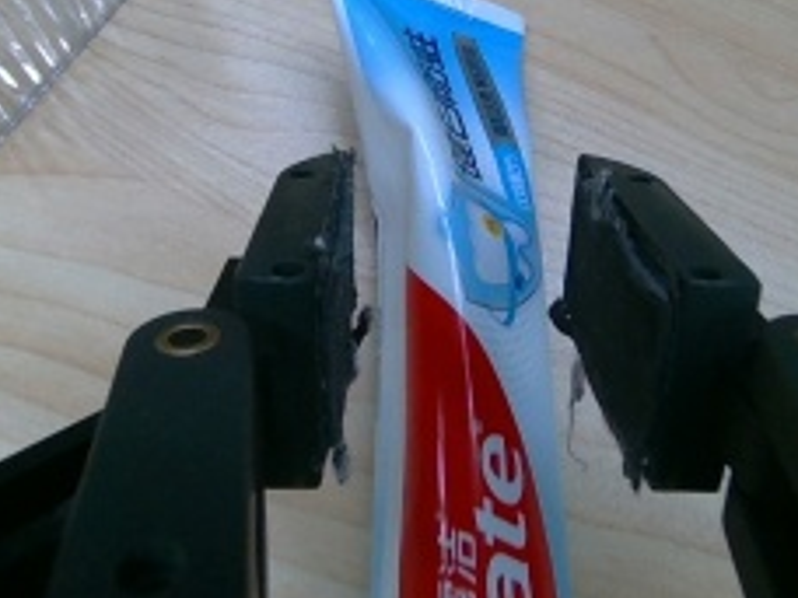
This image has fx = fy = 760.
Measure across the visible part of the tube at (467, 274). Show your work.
Actual size ≈ 3.2 cm
Endpoints: (378, 281), (542, 269)
Apparent size = √((542 - 378)² + (281 - 269)²) = 164 px
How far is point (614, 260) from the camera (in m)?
0.089
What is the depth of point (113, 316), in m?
0.167
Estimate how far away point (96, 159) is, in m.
0.180
